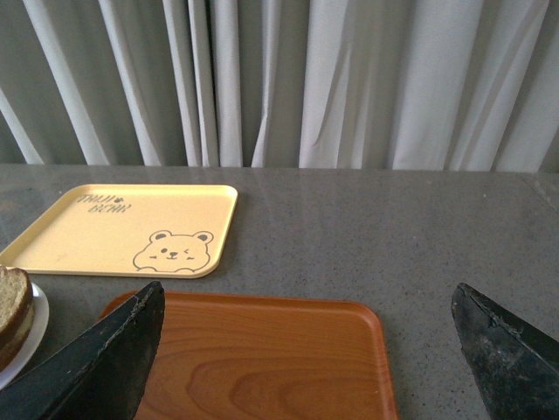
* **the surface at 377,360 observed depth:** 0.337 m.
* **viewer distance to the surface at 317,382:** 0.319 m.
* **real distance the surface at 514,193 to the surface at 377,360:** 0.449 m.
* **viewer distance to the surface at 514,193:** 0.602 m.
